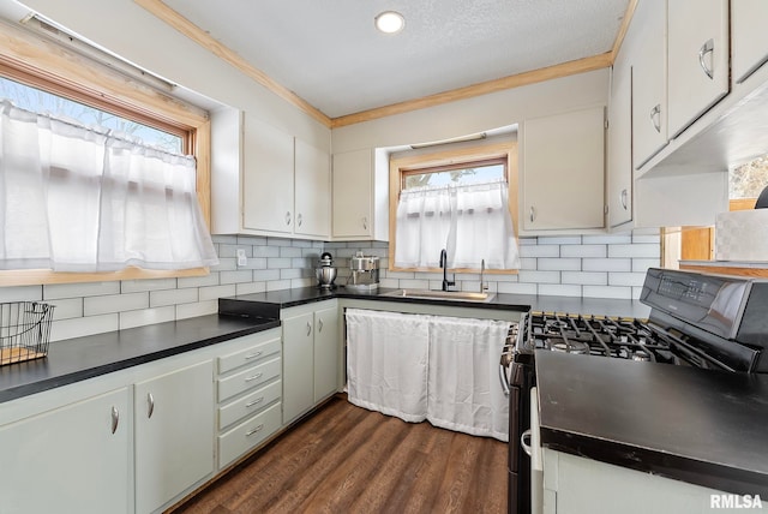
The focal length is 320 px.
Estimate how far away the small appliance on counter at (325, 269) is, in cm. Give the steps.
Opposite edges: (326, 251), (326, 288)
Real size ≈ 34.1 cm
Size in the image = 288 − 251 = 37 px
Depth = focal length × real size / size in the image = 320 × 34.1 / 37 = 294.9 cm
